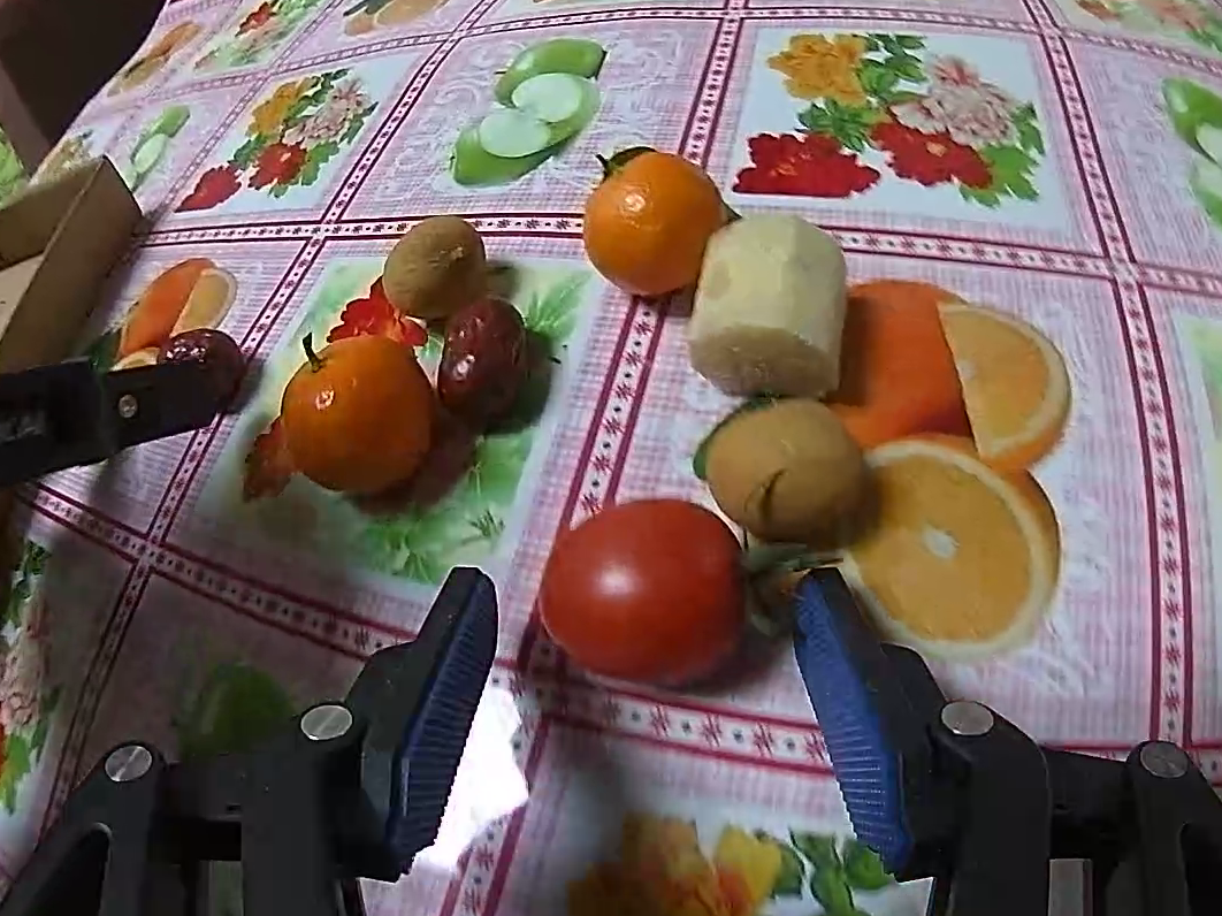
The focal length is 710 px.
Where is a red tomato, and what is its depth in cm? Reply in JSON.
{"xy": [641, 607], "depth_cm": 10.6}
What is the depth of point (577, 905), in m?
0.100
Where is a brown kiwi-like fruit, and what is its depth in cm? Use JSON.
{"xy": [791, 468], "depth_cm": 11.8}
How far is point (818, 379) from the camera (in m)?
0.140
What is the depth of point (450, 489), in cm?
15.4
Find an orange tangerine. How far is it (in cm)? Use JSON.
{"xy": [652, 221], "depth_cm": 15.3}
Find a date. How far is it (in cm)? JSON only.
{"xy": [482, 353], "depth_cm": 15.4}
